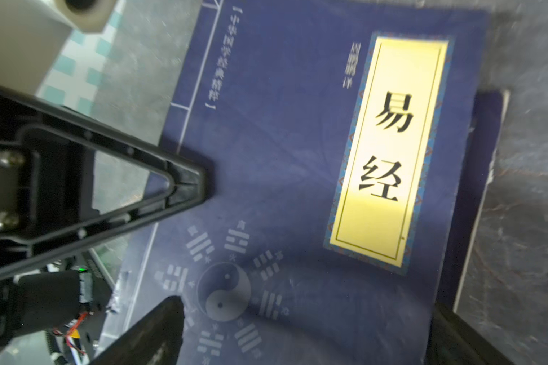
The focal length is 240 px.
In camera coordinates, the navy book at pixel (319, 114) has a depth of 11 cm.
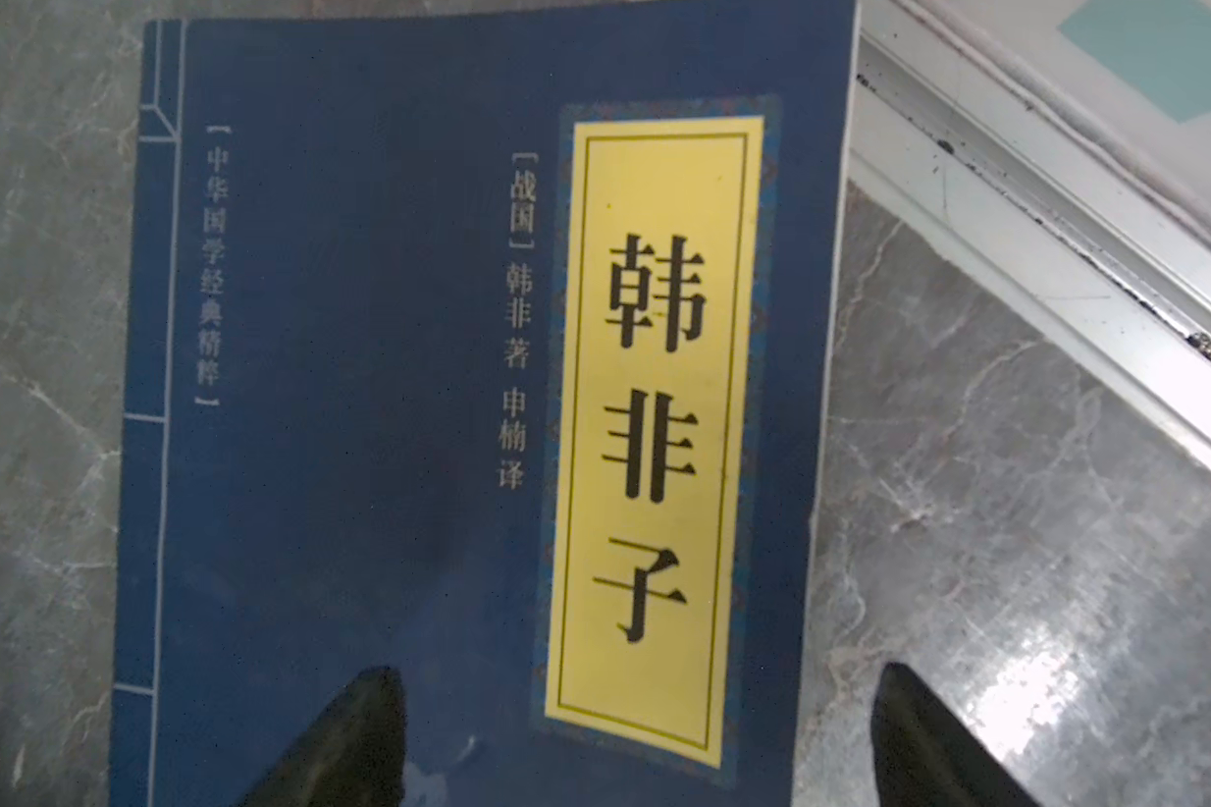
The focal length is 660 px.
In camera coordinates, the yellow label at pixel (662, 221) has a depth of 10 cm.
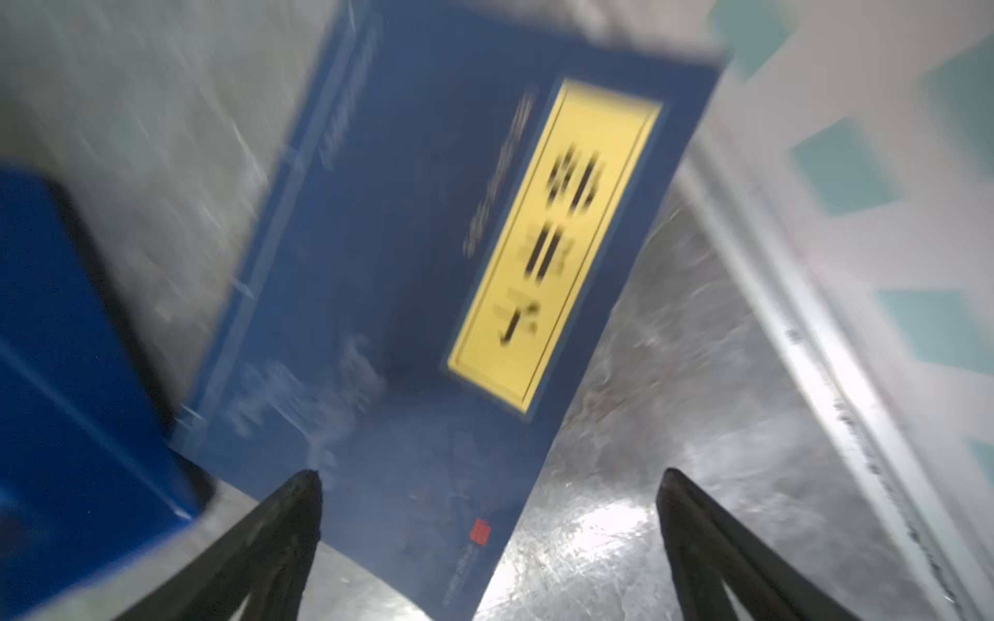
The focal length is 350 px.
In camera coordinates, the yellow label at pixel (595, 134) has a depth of 11 cm.
